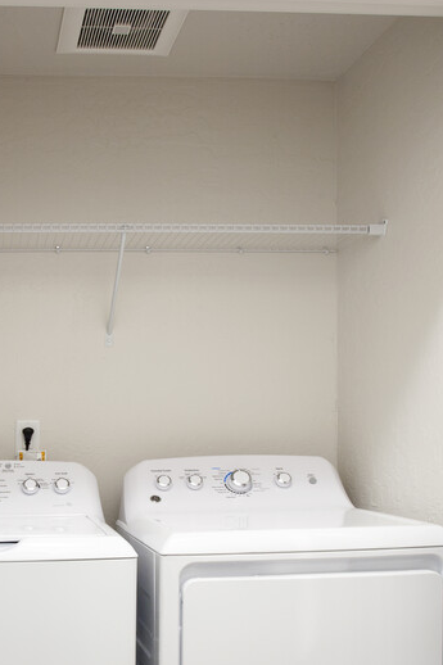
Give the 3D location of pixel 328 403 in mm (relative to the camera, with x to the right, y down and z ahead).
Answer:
(335, 227, 2942)

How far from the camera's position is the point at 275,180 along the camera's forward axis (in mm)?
2967

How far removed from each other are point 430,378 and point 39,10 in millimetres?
1348

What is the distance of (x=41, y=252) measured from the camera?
2.79m

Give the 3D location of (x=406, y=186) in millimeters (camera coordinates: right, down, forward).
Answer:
(476, -372, 2497)

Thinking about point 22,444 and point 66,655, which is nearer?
point 66,655

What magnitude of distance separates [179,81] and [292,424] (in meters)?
1.11

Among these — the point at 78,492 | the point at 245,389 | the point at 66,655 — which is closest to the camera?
the point at 66,655

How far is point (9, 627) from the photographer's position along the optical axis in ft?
5.70

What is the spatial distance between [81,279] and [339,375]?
86cm

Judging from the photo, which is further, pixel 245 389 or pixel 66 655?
pixel 245 389

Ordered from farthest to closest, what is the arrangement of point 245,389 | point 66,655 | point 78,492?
point 245,389 > point 78,492 > point 66,655

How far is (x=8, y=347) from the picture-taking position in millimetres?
2751

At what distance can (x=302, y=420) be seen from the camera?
2916 mm

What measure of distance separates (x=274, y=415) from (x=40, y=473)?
0.80m

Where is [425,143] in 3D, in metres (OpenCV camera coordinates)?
(0.50, -0.46, 2.40)

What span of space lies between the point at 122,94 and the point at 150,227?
0.55 m

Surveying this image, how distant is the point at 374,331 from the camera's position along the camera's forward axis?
8.77ft

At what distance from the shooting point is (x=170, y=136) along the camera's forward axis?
9.54 ft

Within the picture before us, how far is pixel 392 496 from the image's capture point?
2.52 metres

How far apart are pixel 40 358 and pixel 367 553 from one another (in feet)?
4.10

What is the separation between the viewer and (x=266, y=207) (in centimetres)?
295
